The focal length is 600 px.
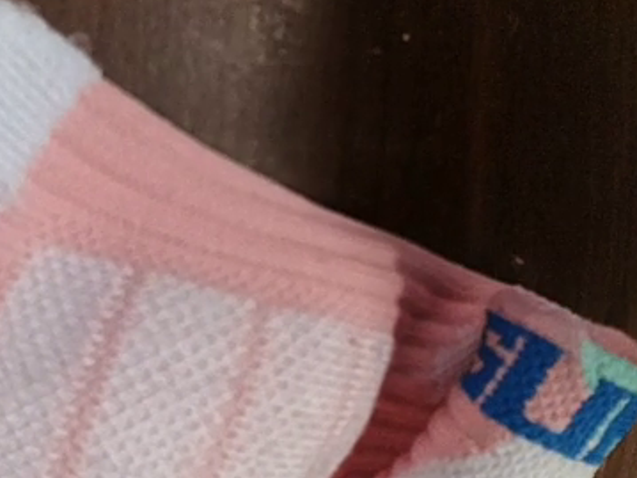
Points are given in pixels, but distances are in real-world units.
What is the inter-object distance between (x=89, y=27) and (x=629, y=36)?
117 millimetres

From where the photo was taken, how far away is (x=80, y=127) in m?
0.068

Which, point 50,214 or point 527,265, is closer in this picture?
point 50,214

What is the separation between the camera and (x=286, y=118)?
81 mm

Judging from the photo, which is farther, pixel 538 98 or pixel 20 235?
pixel 538 98

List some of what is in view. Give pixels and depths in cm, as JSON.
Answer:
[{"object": "pink sock", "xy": [141, 416], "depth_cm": 6.7}]

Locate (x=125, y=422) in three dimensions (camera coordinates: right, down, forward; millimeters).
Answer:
(-23, 22, 66)

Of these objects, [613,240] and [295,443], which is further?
[613,240]

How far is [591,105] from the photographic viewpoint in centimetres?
11.6

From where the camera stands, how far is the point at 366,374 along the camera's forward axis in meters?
0.074

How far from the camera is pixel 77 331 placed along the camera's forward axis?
6.6 centimetres

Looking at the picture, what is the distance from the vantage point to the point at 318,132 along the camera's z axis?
0.275 ft

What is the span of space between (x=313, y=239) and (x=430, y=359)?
22 mm

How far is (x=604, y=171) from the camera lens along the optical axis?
0.121 meters

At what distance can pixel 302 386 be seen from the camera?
72 mm

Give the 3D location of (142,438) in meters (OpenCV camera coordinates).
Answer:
(-0.021, 0.024, 0.067)
